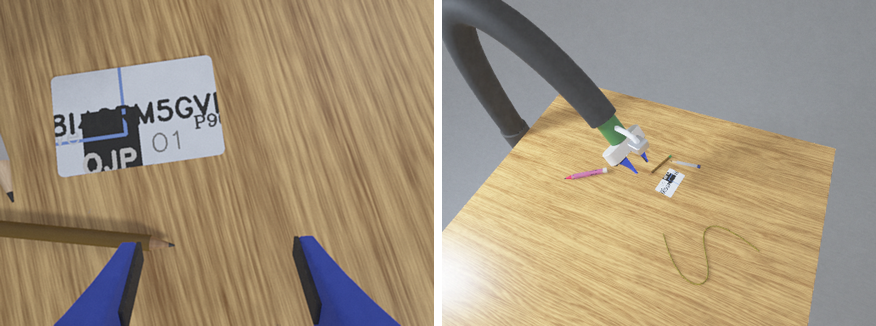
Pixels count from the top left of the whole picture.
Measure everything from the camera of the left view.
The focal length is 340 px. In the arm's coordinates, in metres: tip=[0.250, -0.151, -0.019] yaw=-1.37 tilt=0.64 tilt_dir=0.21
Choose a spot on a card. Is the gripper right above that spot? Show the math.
Card: pixel (136, 116)
Where the gripper would land if lowered straight down: (219, 231)
Gap right in the picture ≈ -0.041 m
Gap up in the picture ≈ 0.060 m
Picture right, in the arm's axes = (cos(yaw), sin(yaw)) = (cos(-1.37), sin(-1.37)) = (0.199, -0.980)
Picture up, in the arm's axes = (-sin(yaw), cos(yaw)) = (0.980, 0.199)
Move = gap right × picture right + gap up × picture up = -0.041 × (0.199, -0.980) + 0.060 × (0.980, 0.199) = (0.051, 0.052) m
New position = tip + move = (0.250, -0.151) + (0.051, 0.052) = (0.301, -0.099) m
Length of the move = √(0.051² + 0.052²) = 0.073 m
Lined up (within 0.02 m)? 0.073 ≥ 0.02, so no
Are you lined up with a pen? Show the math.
Pen: pixel (78, 235)
Where the gripper would land if lowered straight down: (219, 231)
Gap right in the picture ≈ -0.067 m
Gap up in the picture ≈ 0.000 m
Picture right, in the arm's axes = (cos(yaw), sin(yaw)) = (cos(-1.37), sin(-1.37)) = (0.199, -0.980)
Picture up, in the arm's axes = (-sin(yaw), cos(yaw)) = (0.980, 0.199)
Move = gap right × picture right + gap up × picture up = -0.067 × (0.199, -0.980) + 0.000 × (0.980, 0.199) = (-0.013, 0.066) m
New position = tip + move = (0.250, -0.151) + (-0.013, 0.066) = (0.237, -0.085) m
Length of the move = √((-0.013)² + 0.066²) = 0.067 m
Lined up (within 0.02 m)? 0.067 ≥ 0.02, so no
